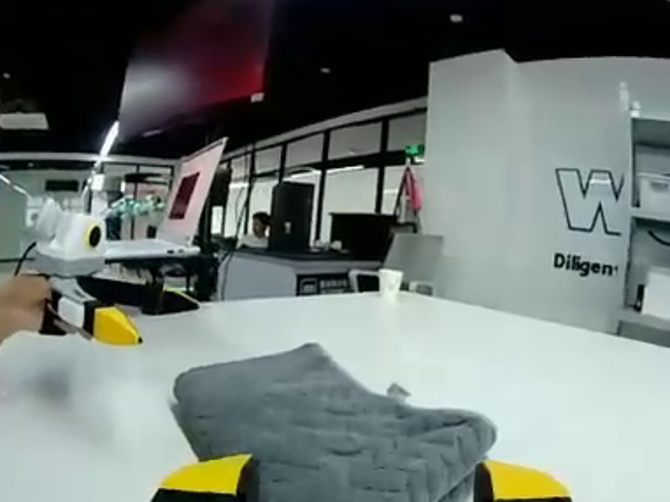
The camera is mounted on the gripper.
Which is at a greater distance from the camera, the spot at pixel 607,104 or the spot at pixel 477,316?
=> the spot at pixel 607,104
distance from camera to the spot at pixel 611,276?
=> ~2084 millimetres
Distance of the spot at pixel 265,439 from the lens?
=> ~234 millimetres
